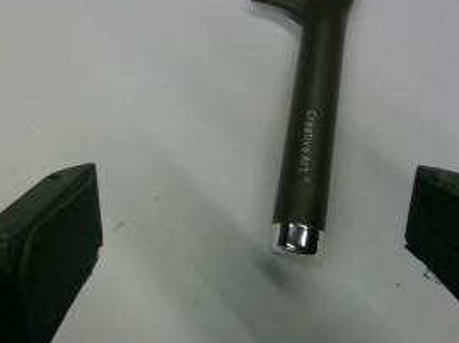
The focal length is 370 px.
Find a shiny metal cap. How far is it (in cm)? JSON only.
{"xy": [294, 236], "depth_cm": 12.5}
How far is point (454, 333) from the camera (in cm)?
13.5
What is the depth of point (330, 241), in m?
0.15
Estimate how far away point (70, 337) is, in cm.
14.0
